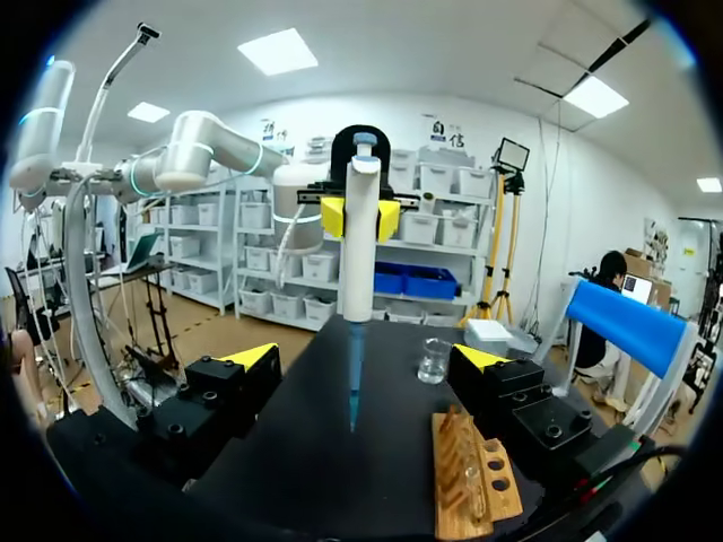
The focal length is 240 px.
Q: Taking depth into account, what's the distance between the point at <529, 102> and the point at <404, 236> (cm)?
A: about 211.9 cm
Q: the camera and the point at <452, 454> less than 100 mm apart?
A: no
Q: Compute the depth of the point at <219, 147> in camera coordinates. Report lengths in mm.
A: about 447 mm
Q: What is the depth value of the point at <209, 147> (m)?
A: about 0.412 m
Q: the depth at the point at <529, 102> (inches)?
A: about 65.4 in
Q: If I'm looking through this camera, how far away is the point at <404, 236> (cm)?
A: about 181.6 cm
